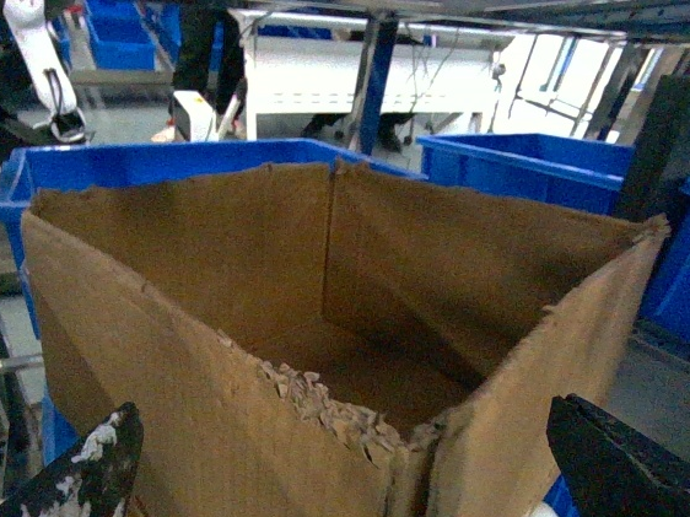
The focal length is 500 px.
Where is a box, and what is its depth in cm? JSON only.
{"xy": [341, 346], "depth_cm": 52.8}
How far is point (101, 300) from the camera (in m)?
0.235
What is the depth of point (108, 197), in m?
0.340
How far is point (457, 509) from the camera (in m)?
0.162
